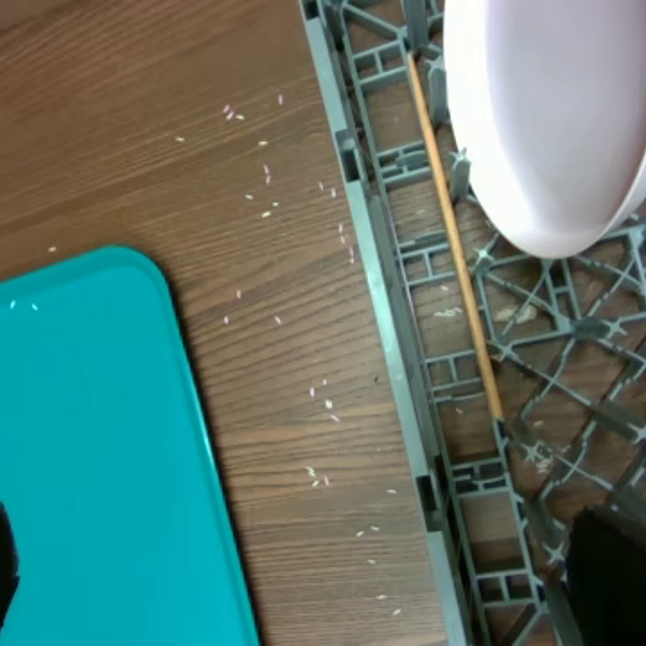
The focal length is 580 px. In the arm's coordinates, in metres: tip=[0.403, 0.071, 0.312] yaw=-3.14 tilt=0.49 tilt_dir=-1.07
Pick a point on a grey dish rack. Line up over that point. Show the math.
Grey dish rack: pixel (603, 320)
Where the gripper would land: (393, 390)
Error right in the picture: about 0.121 m
Error up in the picture: about 0.038 m
Picture right, in the arm's axes = (cos(yaw), sin(yaw)) = (cos(-3.14), sin(-3.14)) = (-1.000, -0.002)
Picture up, in the arm's axes = (-sin(yaw), cos(yaw)) = (0.002, -1.000)
Move = error right * picture right + error up * picture up = 0.121 * (-1.000, -0.002) + 0.038 * (0.002, -1.000) = (-0.121, -0.038) m
Target = tip + move = (0.403, 0.071) + (-0.121, -0.038) = (0.282, 0.033) m
Distance to move = sqrt((-0.121)^2 + (-0.038)^2) = 0.127 m
Lined up already (within 0.02 m)? 0.127 >= 0.02, so no
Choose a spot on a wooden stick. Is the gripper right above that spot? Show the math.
Wooden stick: pixel (411, 65)
Where the gripper would land: (393, 390)
Error right in the picture: about 0.003 m
Error up in the picture: about 0.205 m
Picture right, in the arm's axes = (cos(yaw), sin(yaw)) = (cos(-3.14), sin(-3.14)) = (-1.000, -0.002)
Picture up, in the arm's axes = (-sin(yaw), cos(yaw)) = (0.002, -1.000)
Move = error right * picture right + error up * picture up = 0.003 * (-1.000, -0.002) + 0.205 * (0.002, -1.000) = (-0.003, -0.205) m
Target = tip + move = (0.403, 0.071) + (-0.003, -0.205) = (0.400, -0.134) m
Distance to move = sqrt((-0.003)^2 + (-0.205)^2) = 0.205 m
Lined up (within 0.02 m)? 0.205 >= 0.02, so no
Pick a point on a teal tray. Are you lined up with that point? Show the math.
Teal tray: pixel (36, 397)
Where the gripper would land: (393, 390)
Error right in the picture: about -0.300 m
Error up in the picture: about -0.030 m
Picture right, in the arm's axes = (cos(yaw), sin(yaw)) = (cos(-3.14), sin(-3.14)) = (-1.000, -0.002)
Picture up, in the arm's axes = (-sin(yaw), cos(yaw)) = (0.002, -1.000)
Move = error right * picture right + error up * picture up = -0.300 * (-1.000, -0.002) + (-0.030) * (0.002, -1.000) = (0.300, 0.031) m
Target = tip + move = (0.403, 0.071) + (0.300, 0.031) = (0.703, 0.102) m
Distance to move = sqrt(0.300^2 + 0.031^2) = 0.302 m
Lined up (within 0.02 m)? 0.302 >= 0.02, so no
